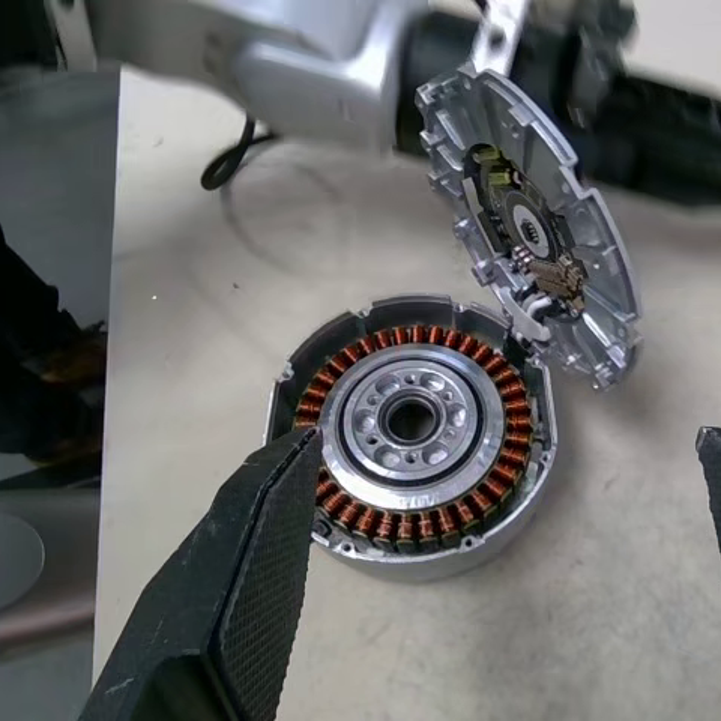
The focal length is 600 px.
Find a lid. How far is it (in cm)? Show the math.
Pixel: (536, 232)
Endpoints: (460, 71), (608, 385)
Apparent size = sqrt((608 - 460)**2 + (385 - 71)**2) = 347 px
Physical size ~ 7.9 cm
Depth = focal length * physical size / apparent size = 600 * 7.9 / 347 = 13.7 cm
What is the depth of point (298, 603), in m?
0.086
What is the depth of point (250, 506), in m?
0.077
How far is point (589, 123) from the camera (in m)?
0.171
